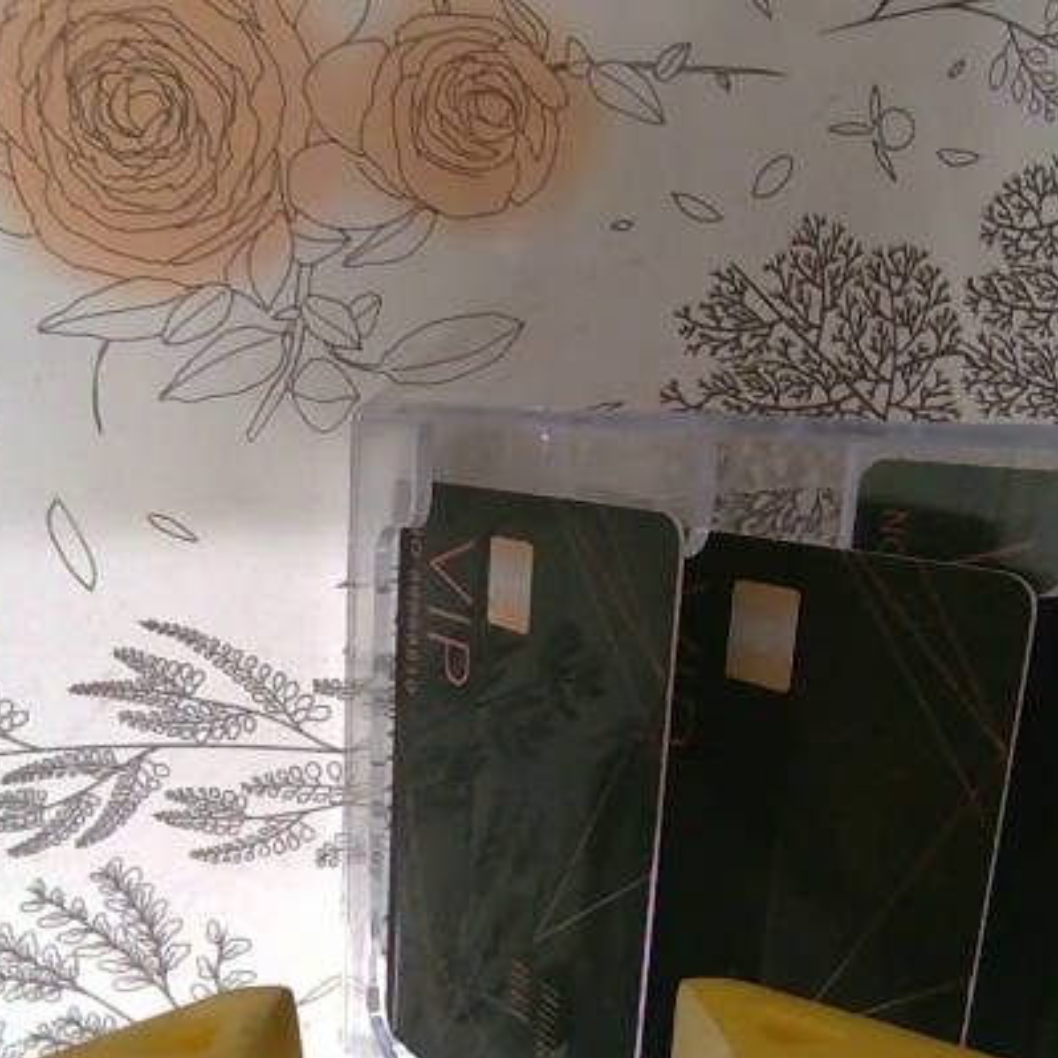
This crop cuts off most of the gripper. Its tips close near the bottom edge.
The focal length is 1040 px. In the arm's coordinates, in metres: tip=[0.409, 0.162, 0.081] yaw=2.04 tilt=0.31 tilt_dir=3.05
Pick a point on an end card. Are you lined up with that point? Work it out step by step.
End card: pixel (523, 849)
Going straight down, the gripper lands at: (423, 835)
Offset right in the picture ≈ 0.010 m
Offset up in the picture ≈ 0.004 m
Picture right, in the arm's axes = (cos(yaw), sin(yaw)) = (cos(2.04), sin(2.04)) = (-0.452, 0.892)
Picture up, in the arm's axes = (-sin(yaw), cos(yaw)) = (-0.892, -0.452)
Move = offset right × picture right + offset up × picture up = 0.010 × (-0.452, 0.892) + 0.004 × (-0.892, -0.452) = (-0.008, 0.007) m
Goal = tip + move = (0.409, 0.162) + (-0.008, 0.007) = (0.401, 0.169) m
Length of the move = √((-0.008)² + 0.007²) = 0.011 m
Lined up (within 0.02 m)? 0.011 < 0.02, so yes
